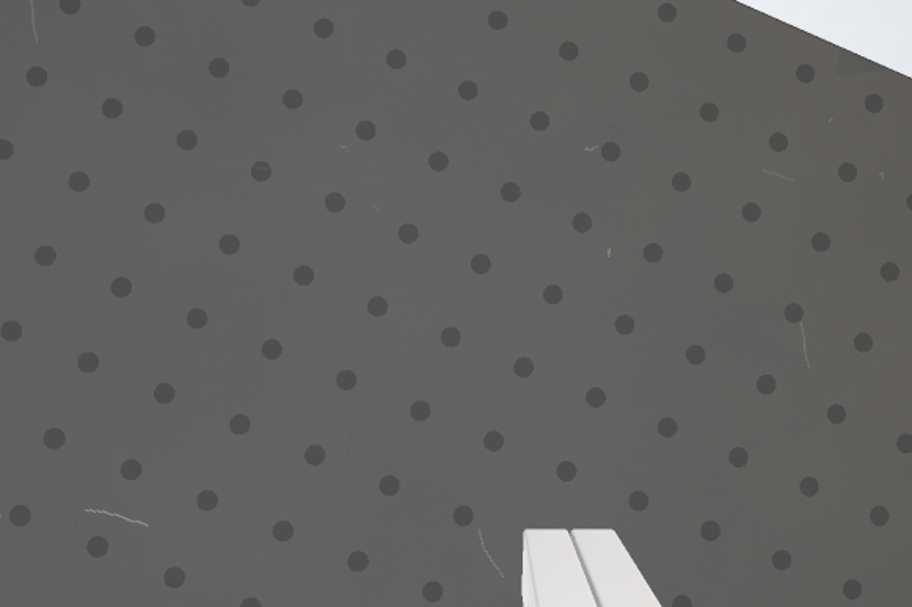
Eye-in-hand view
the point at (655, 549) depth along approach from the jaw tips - 62 mm
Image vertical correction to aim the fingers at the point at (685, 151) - up
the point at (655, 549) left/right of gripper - right
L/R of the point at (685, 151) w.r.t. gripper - right
